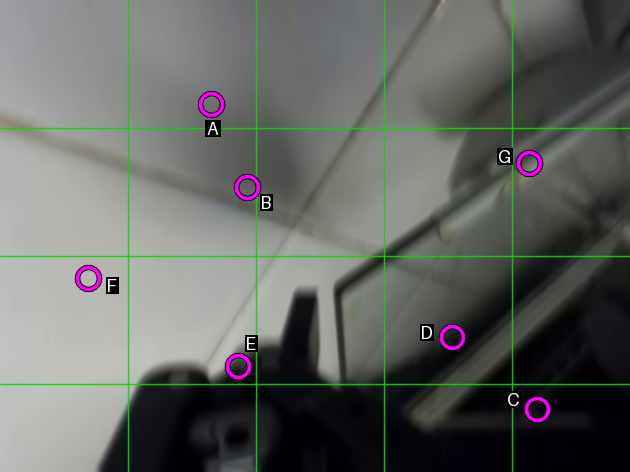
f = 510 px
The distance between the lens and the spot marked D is 34.1 centimetres.
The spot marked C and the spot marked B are 36.4 centimetres apart.
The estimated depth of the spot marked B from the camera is 15.4 centimetres.
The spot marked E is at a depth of 11.9 centimetres.
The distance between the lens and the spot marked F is 13.8 centimetres.
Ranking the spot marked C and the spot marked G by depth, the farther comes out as the spot marked C.
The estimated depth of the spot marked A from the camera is 13.2 centimetres.
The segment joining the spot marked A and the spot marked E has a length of 6.5 centimetres.
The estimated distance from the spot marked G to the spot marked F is 14.9 centimetres.
